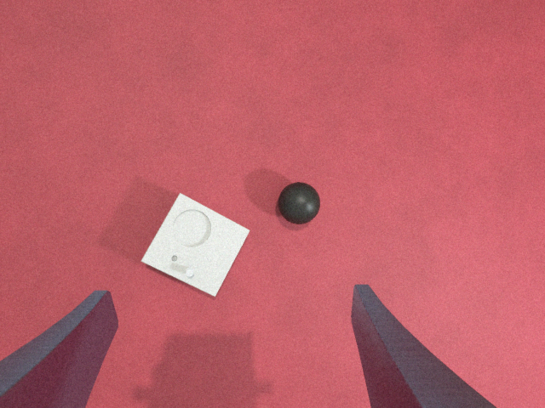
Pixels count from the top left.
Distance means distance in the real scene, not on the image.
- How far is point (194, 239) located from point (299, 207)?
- 0.099 m.
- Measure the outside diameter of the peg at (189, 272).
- 0.006 m.
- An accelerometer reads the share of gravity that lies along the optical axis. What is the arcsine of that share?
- 75°.
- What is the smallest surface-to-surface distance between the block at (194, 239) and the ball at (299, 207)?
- 0.037 m.
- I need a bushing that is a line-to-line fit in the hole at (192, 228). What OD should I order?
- 0.033 m.
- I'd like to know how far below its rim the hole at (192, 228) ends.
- 0.003 m.
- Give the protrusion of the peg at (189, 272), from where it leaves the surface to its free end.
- 0.011 m.
